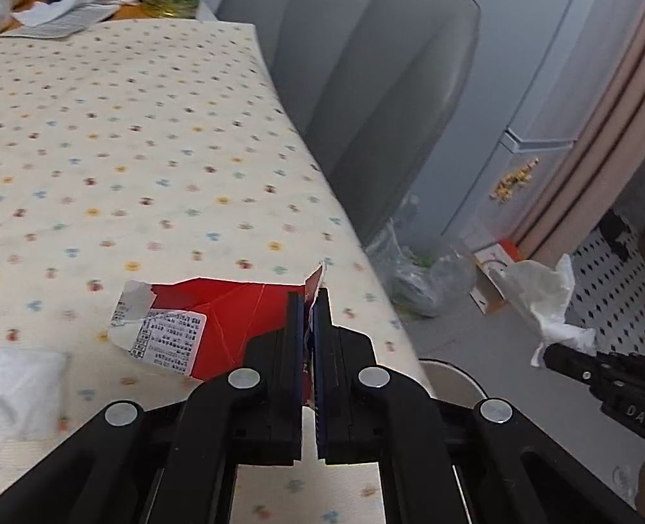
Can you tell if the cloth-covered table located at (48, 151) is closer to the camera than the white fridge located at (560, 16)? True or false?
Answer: true
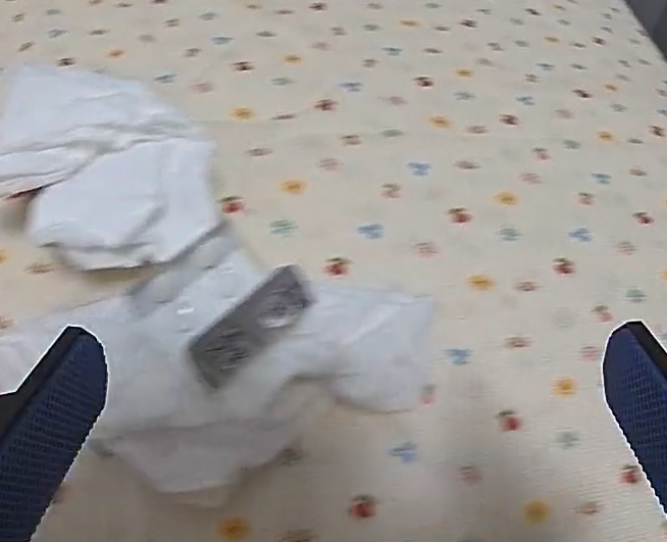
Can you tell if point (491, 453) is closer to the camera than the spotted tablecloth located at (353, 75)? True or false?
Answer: true
